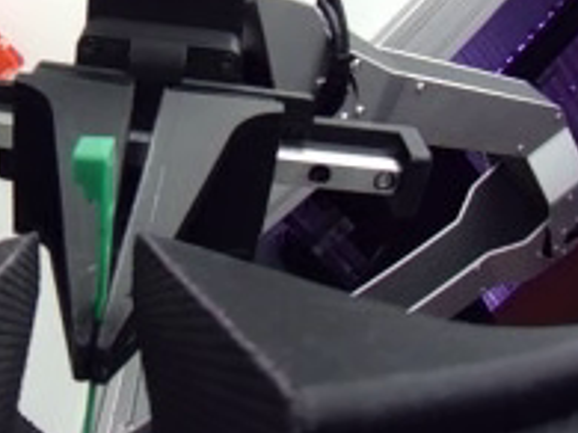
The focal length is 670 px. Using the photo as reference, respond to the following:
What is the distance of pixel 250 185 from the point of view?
0.178 metres

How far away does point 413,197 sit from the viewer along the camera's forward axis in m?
0.199

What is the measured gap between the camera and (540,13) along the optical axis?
104.13 inches

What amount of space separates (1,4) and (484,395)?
0.799 meters

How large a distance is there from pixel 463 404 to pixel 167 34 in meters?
0.160

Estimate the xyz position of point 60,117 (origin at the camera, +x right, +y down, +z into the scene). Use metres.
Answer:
(-0.054, -0.023, 0.151)

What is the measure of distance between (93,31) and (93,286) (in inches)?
3.56

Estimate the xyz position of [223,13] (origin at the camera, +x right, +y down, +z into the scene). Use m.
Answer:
(-0.018, -0.058, 0.187)

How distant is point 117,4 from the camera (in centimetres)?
18.1

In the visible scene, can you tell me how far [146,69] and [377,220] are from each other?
1986 mm

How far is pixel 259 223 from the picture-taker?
185 mm

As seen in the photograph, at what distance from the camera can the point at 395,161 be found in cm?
19.8

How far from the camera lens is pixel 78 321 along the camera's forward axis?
4.58 inches

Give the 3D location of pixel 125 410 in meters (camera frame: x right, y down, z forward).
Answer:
(-0.130, 0.171, 0.556)

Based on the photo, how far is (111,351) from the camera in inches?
4.51

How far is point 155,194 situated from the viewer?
14.1 cm
